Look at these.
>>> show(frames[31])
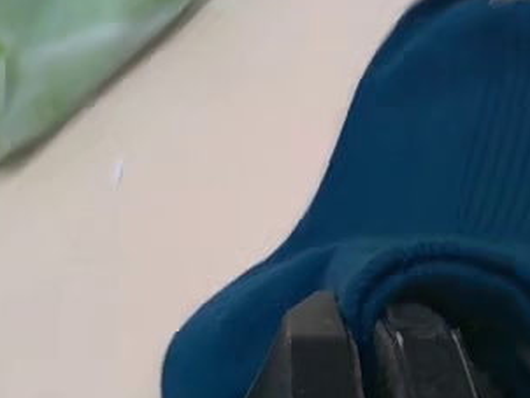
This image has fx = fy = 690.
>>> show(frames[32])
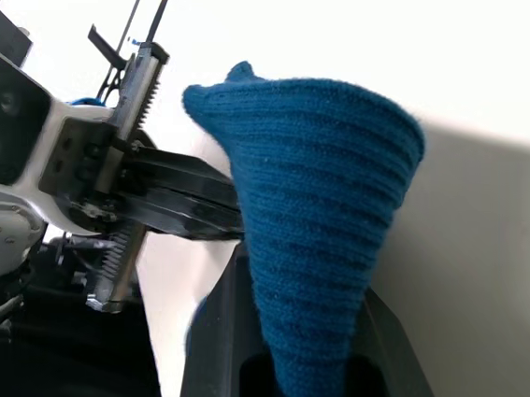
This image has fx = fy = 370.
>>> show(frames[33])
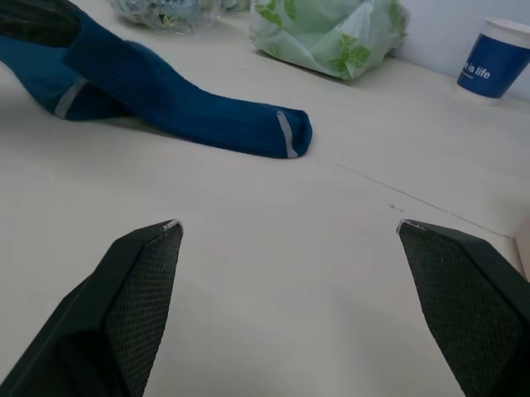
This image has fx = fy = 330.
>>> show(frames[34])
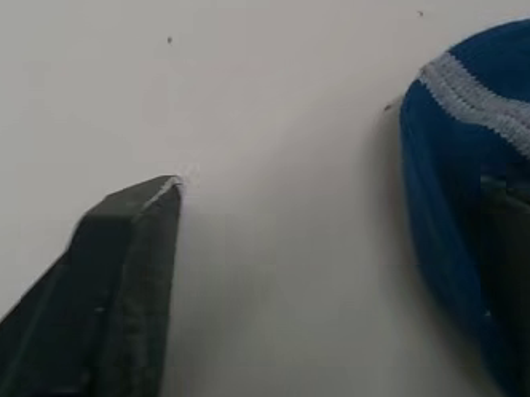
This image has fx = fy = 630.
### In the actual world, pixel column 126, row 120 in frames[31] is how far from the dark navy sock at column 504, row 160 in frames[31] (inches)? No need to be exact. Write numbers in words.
eight inches

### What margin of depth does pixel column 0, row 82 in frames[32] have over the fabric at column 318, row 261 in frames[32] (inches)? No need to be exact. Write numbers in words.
three inches

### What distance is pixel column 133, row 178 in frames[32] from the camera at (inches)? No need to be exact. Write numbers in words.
six inches

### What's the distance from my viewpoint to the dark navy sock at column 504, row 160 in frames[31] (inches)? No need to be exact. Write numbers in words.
seven inches

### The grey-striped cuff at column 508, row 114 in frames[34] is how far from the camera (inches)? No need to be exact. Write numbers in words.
four inches

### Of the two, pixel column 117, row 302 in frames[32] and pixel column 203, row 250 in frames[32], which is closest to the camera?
pixel column 117, row 302 in frames[32]

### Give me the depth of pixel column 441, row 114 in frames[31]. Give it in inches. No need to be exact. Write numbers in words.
eight inches

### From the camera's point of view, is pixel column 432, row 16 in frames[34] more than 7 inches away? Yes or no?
no

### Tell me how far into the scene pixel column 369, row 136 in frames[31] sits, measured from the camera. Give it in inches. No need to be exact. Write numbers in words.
eight inches

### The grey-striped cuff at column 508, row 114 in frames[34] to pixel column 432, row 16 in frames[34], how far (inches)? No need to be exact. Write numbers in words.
two inches

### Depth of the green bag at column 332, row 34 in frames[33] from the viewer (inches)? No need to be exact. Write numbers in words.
fifteen inches

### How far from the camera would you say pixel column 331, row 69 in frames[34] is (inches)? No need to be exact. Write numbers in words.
five inches

